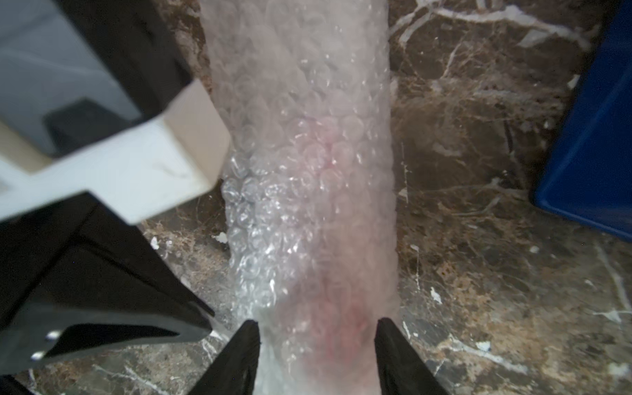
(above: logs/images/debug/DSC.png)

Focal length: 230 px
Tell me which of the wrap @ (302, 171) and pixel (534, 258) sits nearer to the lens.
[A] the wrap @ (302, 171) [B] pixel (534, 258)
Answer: [A] the wrap @ (302, 171)
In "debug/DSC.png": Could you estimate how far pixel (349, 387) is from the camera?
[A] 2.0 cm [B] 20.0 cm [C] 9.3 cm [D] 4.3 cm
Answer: [C] 9.3 cm
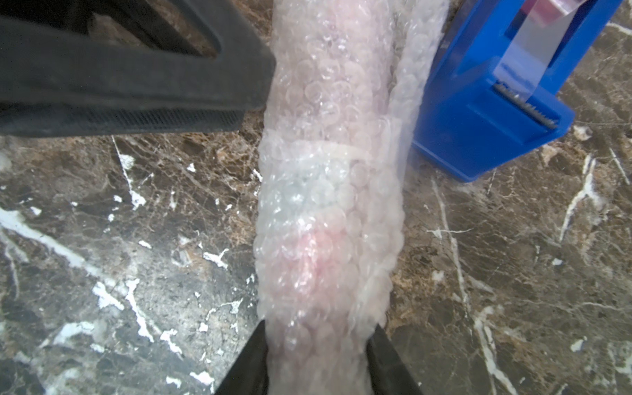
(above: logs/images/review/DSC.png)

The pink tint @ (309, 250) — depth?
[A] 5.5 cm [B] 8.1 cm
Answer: [B] 8.1 cm
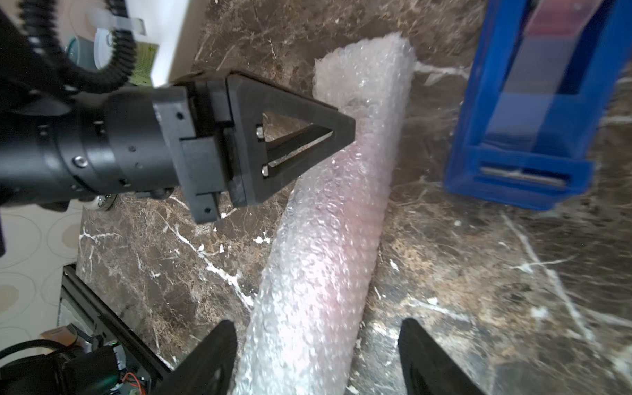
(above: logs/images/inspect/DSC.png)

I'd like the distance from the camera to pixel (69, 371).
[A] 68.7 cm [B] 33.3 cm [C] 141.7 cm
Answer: [B] 33.3 cm
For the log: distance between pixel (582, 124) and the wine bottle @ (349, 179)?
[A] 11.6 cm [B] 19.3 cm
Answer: [A] 11.6 cm
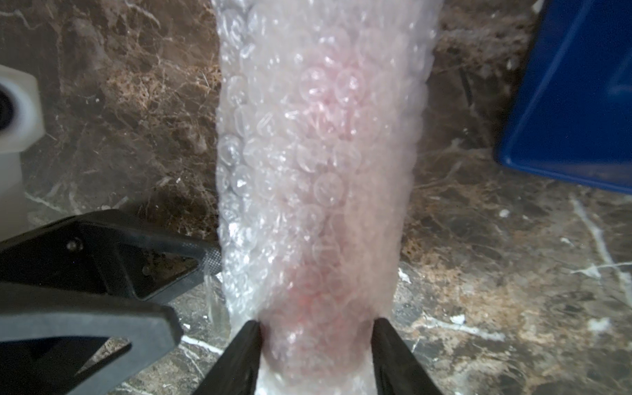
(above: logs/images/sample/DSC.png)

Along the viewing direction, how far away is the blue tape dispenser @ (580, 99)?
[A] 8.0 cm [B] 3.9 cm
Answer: [A] 8.0 cm
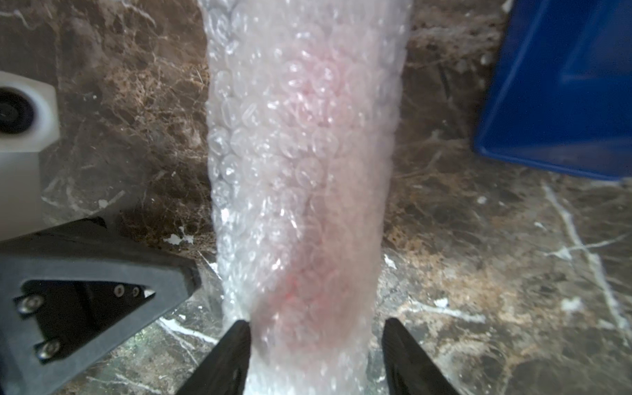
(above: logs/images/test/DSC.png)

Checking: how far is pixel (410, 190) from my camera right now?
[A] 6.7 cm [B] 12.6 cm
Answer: [B] 12.6 cm
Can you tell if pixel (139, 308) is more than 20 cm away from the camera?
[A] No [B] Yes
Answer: [A] No
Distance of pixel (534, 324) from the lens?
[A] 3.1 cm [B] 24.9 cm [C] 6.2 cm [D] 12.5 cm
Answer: [D] 12.5 cm
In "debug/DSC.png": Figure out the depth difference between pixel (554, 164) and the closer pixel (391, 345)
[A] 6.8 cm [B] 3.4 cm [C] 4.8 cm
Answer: [B] 3.4 cm
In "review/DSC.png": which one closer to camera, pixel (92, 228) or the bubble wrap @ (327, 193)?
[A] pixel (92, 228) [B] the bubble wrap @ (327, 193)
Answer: [B] the bubble wrap @ (327, 193)
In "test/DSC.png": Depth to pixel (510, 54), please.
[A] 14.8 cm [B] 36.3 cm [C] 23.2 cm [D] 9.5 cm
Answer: [D] 9.5 cm
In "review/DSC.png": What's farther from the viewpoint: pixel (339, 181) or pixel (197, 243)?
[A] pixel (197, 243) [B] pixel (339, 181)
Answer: [A] pixel (197, 243)
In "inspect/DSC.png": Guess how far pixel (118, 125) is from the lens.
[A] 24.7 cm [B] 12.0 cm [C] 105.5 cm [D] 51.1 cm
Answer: [B] 12.0 cm
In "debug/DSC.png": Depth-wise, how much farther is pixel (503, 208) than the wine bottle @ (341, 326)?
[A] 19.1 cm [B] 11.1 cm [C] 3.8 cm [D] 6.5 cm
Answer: [C] 3.8 cm
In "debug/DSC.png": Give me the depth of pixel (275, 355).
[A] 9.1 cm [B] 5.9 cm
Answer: [A] 9.1 cm
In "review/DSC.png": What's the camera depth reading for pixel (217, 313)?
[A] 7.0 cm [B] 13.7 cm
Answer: [B] 13.7 cm
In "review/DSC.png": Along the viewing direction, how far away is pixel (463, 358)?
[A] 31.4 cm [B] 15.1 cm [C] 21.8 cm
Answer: [B] 15.1 cm
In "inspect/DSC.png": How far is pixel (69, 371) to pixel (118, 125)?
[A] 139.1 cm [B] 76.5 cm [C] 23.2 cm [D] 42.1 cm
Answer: [D] 42.1 cm
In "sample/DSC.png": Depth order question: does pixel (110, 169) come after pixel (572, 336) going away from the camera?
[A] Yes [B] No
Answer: [A] Yes
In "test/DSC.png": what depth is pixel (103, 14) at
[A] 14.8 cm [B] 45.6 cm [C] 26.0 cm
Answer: [A] 14.8 cm
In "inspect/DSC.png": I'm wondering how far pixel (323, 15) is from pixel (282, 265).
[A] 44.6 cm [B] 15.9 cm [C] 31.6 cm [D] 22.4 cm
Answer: [D] 22.4 cm
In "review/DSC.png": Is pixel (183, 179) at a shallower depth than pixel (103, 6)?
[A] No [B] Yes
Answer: [A] No
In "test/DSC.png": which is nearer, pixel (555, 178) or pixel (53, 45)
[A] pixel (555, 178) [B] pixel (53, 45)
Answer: [A] pixel (555, 178)
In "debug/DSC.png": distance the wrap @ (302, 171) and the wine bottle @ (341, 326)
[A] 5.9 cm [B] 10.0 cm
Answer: [A] 5.9 cm
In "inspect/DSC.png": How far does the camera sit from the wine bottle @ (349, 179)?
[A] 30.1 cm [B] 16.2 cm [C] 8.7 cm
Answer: [B] 16.2 cm
